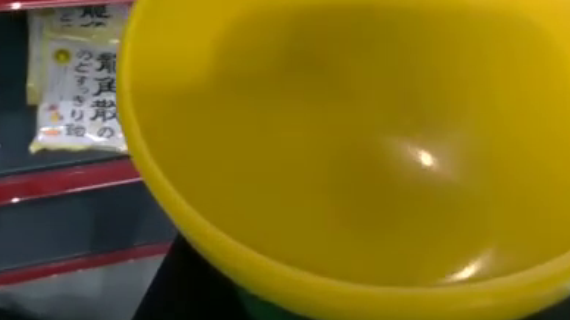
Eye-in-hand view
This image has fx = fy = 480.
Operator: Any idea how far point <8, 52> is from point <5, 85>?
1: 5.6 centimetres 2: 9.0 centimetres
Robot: 1
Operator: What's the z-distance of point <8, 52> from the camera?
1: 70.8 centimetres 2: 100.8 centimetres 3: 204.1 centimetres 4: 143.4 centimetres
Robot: 1
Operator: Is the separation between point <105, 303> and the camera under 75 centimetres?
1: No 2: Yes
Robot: 1
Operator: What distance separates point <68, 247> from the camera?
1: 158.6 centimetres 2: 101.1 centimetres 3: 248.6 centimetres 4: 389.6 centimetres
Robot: 2
